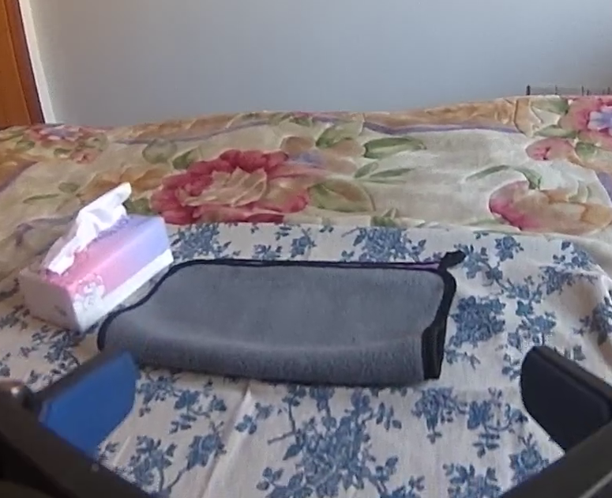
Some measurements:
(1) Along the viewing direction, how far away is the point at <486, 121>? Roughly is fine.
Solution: about 0.95m
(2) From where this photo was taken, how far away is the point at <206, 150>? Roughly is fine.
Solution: about 1.02m
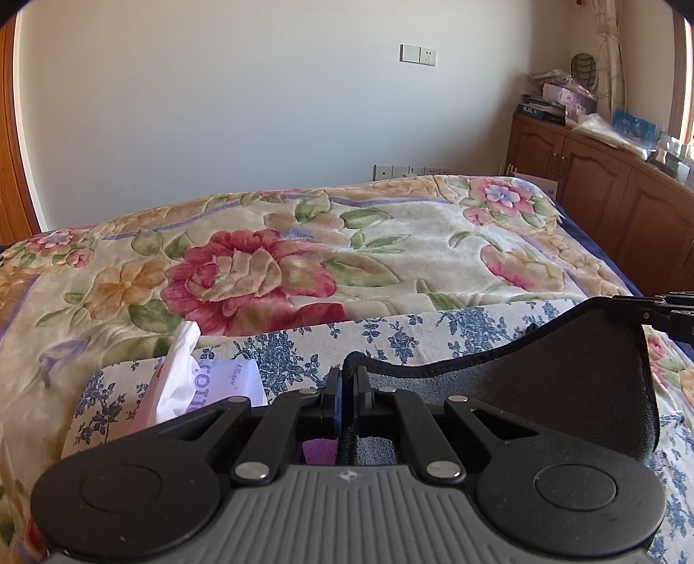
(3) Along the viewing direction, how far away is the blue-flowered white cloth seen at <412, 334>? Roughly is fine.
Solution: about 0.34m
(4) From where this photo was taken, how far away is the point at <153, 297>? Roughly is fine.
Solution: about 0.42m
